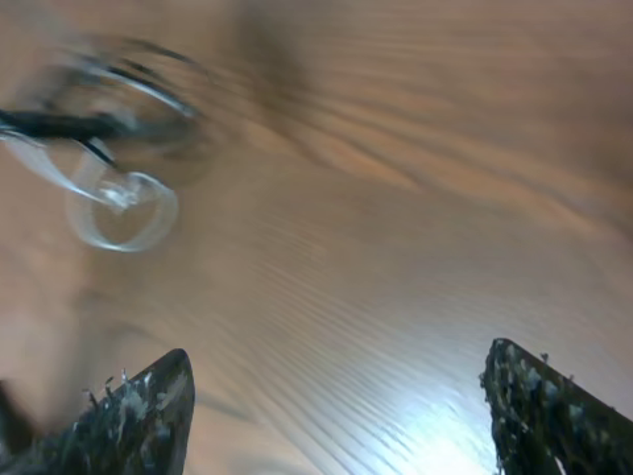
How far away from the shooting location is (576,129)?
0.202 meters

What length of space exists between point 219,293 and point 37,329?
1.154ft

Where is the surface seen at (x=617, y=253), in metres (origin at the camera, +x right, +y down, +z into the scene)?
(0.133, 0.007, 0.183)

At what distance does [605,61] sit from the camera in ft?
0.651

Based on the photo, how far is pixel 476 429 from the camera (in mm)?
208

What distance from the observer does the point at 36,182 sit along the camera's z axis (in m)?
0.632

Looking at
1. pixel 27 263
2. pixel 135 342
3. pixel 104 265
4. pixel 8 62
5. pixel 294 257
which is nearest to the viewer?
pixel 294 257

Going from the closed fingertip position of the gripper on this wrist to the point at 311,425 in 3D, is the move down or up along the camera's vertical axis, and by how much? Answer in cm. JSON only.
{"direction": "down", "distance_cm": 8.3}

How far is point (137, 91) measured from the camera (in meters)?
0.484

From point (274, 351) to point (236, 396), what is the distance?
0.049 metres

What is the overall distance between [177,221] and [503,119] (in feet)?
0.942

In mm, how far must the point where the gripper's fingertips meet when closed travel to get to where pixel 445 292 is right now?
150

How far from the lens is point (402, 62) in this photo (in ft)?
0.888

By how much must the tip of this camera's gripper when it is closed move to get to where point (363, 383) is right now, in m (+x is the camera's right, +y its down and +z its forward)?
(0.025, 0.051, 0.156)

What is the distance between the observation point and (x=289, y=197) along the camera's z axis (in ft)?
1.023

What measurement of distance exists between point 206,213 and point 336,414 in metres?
0.200

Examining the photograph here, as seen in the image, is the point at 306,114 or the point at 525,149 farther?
the point at 306,114

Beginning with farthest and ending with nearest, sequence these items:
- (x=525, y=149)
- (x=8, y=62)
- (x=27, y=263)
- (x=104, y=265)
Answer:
(x=8, y=62) > (x=27, y=263) > (x=104, y=265) > (x=525, y=149)

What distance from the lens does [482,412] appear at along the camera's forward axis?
0.682ft

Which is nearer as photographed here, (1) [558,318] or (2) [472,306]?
(1) [558,318]

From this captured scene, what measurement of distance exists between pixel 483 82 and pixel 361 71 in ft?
0.283

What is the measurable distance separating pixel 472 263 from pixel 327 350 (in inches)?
4.16

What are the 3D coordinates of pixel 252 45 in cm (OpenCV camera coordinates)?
(-5.5, -16.6, 36.9)

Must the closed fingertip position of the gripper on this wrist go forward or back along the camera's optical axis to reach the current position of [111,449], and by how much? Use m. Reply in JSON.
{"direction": "back", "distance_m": 0.026}

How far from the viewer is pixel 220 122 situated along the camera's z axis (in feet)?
1.242

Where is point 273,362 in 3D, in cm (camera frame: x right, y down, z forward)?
(-2.9, 8.6, 29.6)

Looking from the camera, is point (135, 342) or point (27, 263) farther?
point (27, 263)
